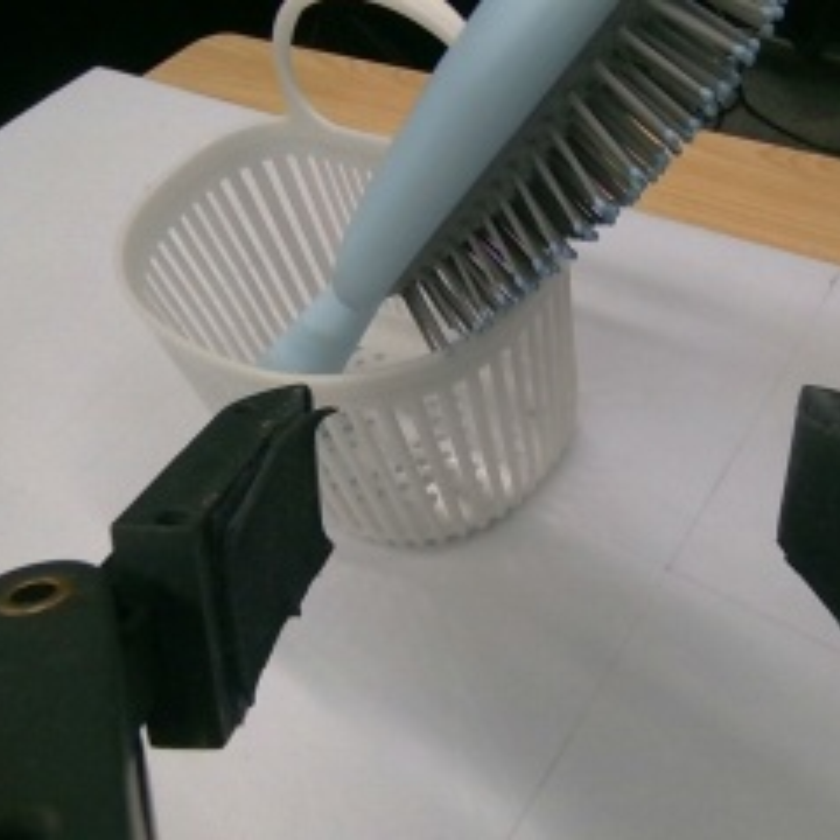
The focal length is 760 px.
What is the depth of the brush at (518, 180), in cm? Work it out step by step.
Actual size ~ 3.8 cm
Edges: (424, 89), (580, 240)
Size in pixels = sqrt((580 - 424)**2 + (240 - 89)**2) = 217 px
Distance from the camera = focal length * actual size / size in pixels = 760 * 3.8 / 217 = 13.3 cm
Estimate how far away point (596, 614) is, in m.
0.226
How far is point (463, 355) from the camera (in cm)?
17.8
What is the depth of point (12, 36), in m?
0.850
